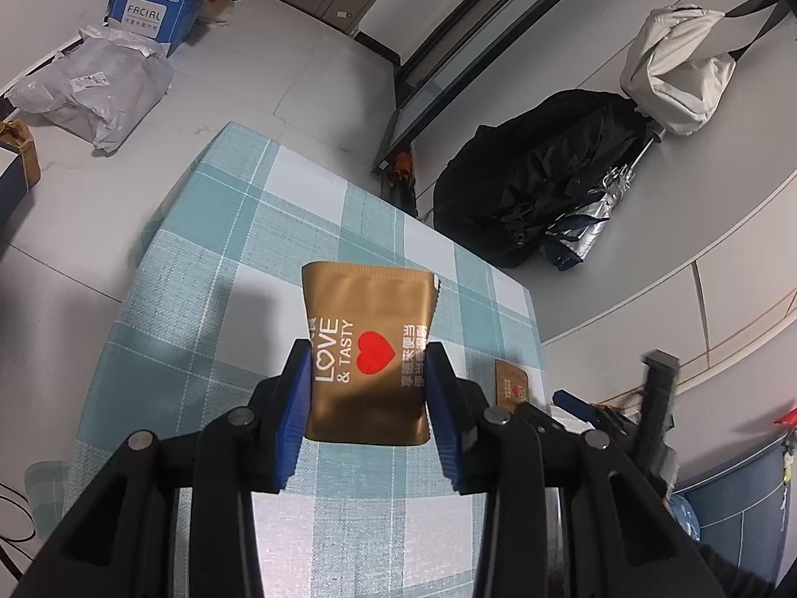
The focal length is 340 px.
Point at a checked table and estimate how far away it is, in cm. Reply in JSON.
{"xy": [233, 245], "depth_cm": 22.2}
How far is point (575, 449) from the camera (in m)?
0.06
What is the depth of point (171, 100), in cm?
77.8
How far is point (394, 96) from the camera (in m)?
1.71
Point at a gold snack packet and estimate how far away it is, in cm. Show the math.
Location: (370, 334)
Endpoints: (312, 350), (424, 357)
Apparent span = sqrt((424 - 312)^2 + (357 - 350)^2) = 112 px
True span ≈ 3.6 cm
Distance from the camera = focal length * true span / apparent span = 340 * 3.6 / 112 = 10.9 cm
